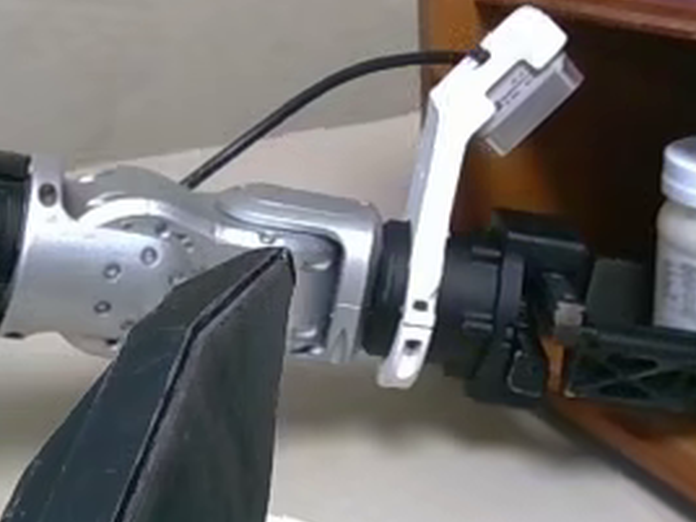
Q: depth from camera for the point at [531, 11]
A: Roughly 32.1 cm.
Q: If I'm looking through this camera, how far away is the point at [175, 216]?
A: Roughly 31.2 cm.
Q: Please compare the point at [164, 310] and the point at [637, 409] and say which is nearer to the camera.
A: The point at [164, 310], it seems.
